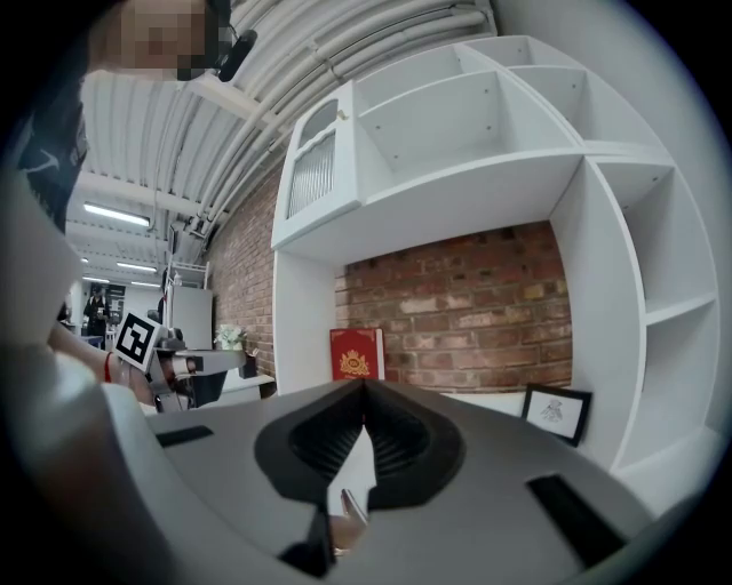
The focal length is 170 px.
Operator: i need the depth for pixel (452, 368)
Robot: ~46.1 cm
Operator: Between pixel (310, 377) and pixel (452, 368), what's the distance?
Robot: ~42.9 cm
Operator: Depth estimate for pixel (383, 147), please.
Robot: ~46.0 cm
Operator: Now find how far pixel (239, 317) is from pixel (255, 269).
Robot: ~47.6 cm
